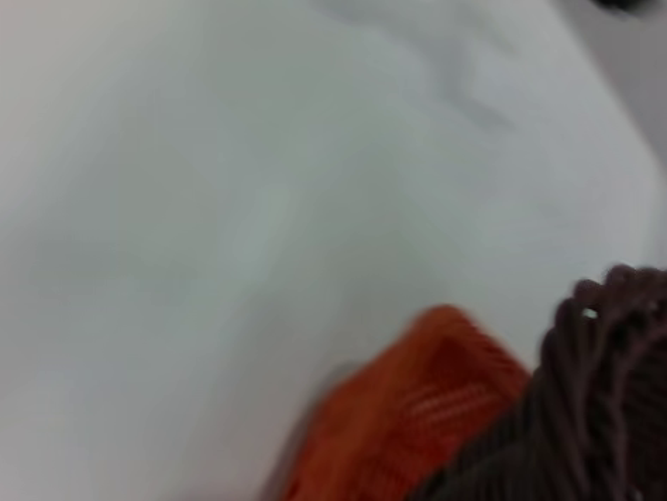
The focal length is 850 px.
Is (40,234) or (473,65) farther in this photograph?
(473,65)

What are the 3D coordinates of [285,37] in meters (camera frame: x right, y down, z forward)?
(-0.029, -0.128, 0.514)

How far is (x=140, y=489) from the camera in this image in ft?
1.343

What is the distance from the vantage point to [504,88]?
2.315 ft

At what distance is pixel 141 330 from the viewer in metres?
0.425

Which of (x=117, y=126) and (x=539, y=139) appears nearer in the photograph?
(x=117, y=126)

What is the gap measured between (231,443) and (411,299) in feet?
0.599

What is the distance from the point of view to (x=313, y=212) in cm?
52.5

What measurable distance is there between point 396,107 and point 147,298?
0.258 m

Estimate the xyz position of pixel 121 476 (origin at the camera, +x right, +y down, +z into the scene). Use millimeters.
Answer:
(-100, 107, 403)

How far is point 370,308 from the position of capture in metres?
0.549

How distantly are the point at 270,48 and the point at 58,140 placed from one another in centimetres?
15.5

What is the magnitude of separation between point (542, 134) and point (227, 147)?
35.8 cm

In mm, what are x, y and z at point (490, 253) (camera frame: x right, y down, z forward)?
(120, 2, 658)

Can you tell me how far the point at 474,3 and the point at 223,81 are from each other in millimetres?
286

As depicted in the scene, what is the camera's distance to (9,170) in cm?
37.9

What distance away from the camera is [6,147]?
38.0cm

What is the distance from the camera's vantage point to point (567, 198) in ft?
2.470

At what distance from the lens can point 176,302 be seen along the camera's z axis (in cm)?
44.2

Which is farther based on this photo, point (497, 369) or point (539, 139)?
point (539, 139)

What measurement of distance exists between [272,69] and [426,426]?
8.86 inches
